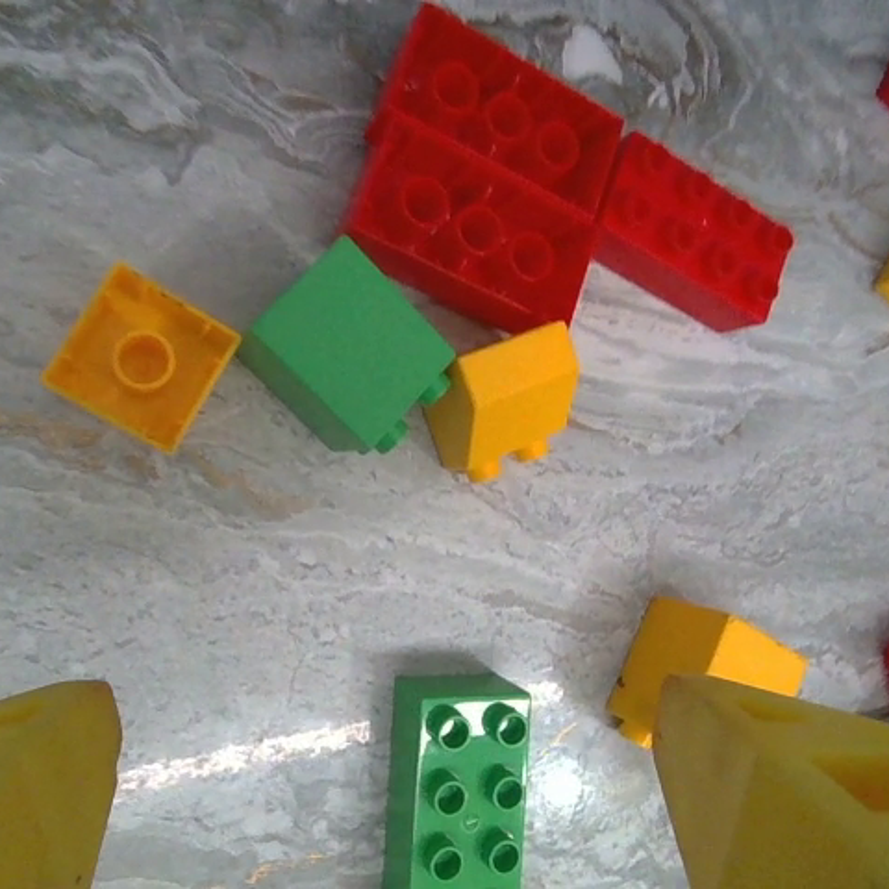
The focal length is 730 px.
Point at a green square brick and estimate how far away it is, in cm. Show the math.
Location: (343, 343)
Edges: (286, 291), (408, 409)
Apparent size = √((408 - 286)² + (409 - 291)²) = 170 px
Real size ≈ 3.8 cm
Depth = focal length · real size / apparent size = 730 · 3.8 / 170 = 16.3 cm
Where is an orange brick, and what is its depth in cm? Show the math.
Location: (508, 395)
Edges: (431, 433), (578, 380)
Apparent size = √((578 - 431)² + (433 - 380)²) = 156 px
Real size ≈ 4.1 cm
Depth = focal length · real size / apparent size = 730 · 4.1 / 156 = 19.2 cm
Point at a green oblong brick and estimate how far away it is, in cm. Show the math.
Location: (458, 778)
Edges: (389, 778), (526, 785)
Apparent size = √((526 - 389)² + (785 - 778)²) = 137 px
Real size ≈ 3.6 cm
Depth = focal length · real size / apparent size = 730 · 3.6 / 137 = 19.2 cm
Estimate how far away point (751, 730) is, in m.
0.07
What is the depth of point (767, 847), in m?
0.07
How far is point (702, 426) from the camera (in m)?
0.23
